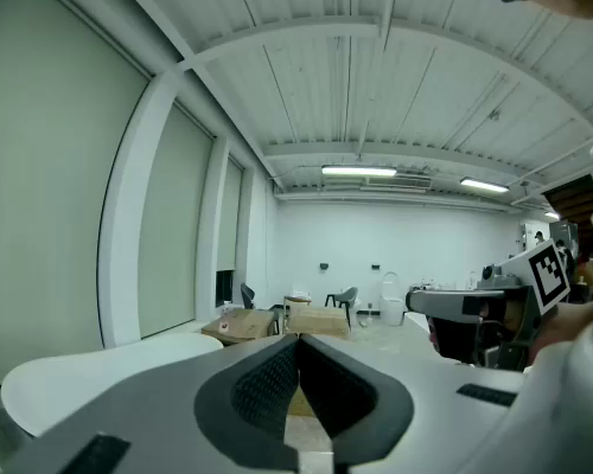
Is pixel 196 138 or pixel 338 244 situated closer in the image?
pixel 196 138

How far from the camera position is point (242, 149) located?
249.2 centimetres

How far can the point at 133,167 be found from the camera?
948 millimetres

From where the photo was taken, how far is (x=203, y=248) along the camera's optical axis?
188.5 cm

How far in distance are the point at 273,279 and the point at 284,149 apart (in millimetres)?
2778

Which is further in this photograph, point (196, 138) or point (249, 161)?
point (249, 161)

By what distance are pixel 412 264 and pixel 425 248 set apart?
20.98 inches

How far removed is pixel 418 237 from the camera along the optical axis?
382.6 cm

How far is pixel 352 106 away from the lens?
1876mm

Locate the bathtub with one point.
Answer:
[91,372]

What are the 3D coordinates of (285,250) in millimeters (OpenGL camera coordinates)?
(-271, -329, -4280)

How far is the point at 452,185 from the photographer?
3.405 meters

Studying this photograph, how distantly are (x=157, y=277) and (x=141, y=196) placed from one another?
72.9cm

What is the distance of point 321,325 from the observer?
1557mm

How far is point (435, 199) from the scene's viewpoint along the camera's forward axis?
3381 millimetres

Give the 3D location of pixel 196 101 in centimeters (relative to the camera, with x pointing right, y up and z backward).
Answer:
(-102.0, 140.9, -145.7)

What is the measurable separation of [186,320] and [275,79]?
2.765 meters

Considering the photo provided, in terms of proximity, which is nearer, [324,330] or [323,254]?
[324,330]
